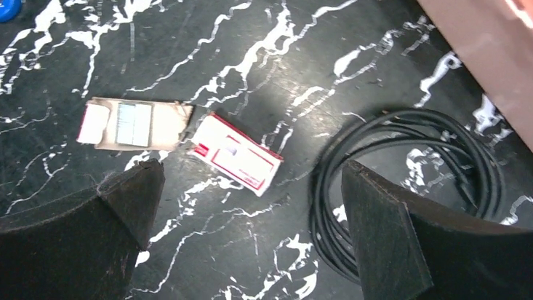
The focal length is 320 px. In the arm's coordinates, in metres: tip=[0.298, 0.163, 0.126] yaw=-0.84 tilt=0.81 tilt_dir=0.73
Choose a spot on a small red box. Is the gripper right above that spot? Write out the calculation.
Small red box: pixel (238, 153)
Where the gripper would land: (255, 144)
Gap right in the image ~ -0.013 m
Gap up in the image ~ -0.006 m
Image right, in the arm's axes = (cos(yaw), sin(yaw)) = (cos(-0.84), sin(-0.84)) = (0.667, -0.745)
Image up, in the arm's axes = (-sin(yaw), cos(yaw)) = (0.745, 0.667)
Move = gap right * image right + gap up * image up = -0.013 * (0.667, -0.745) + (-0.006) * (0.745, 0.667) = (-0.013, 0.006) m
New position = tip + move = (0.298, 0.163) + (-0.013, 0.006) = (0.285, 0.169) m
Length of the move = sqrt((-0.013)**2 + 0.006**2) = 0.014 m
Lined up (within 0.02 m)? 0.014 < 0.02, so yes
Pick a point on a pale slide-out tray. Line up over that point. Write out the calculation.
Pale slide-out tray: pixel (132, 124)
Where the gripper would land: (255, 144)
Gap right in the image ~ -0.099 m
Gap up in the image ~ 0.015 m
Image right, in the arm's axes = (cos(yaw), sin(yaw)) = (cos(-0.84), sin(-0.84)) = (0.667, -0.745)
Image up, in the arm's axes = (-sin(yaw), cos(yaw)) = (0.745, 0.667)
Move = gap right * image right + gap up * image up = -0.099 * (0.667, -0.745) + 0.015 * (0.745, 0.667) = (-0.055, 0.084) m
New position = tip + move = (0.298, 0.163) + (-0.055, 0.084) = (0.243, 0.247) m
Length of the move = sqrt((-0.055)**2 + 0.084**2) = 0.100 m
Lined up before the move (within 0.02 m)? 0.100 >= 0.02, so no
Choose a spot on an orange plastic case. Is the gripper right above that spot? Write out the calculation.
Orange plastic case: pixel (496, 38)
Where the gripper would land: (255, 144)
Gap right in the image ~ 0.148 m
Gap up in the image ~ 0.070 m
Image right, in the arm's axes = (cos(yaw), sin(yaw)) = (cos(-0.84), sin(-0.84)) = (0.667, -0.745)
Image up, in the arm's axes = (-sin(yaw), cos(yaw)) = (0.745, 0.667)
Move = gap right * image right + gap up * image up = 0.148 * (0.667, -0.745) + 0.070 * (0.745, 0.667) = (0.151, -0.064) m
New position = tip + move = (0.298, 0.163) + (0.151, -0.064) = (0.449, 0.099) m
Length of the move = sqrt(0.151**2 + (-0.064)**2) = 0.164 m
Lined up (within 0.02 m)? 0.164 >= 0.02, so no
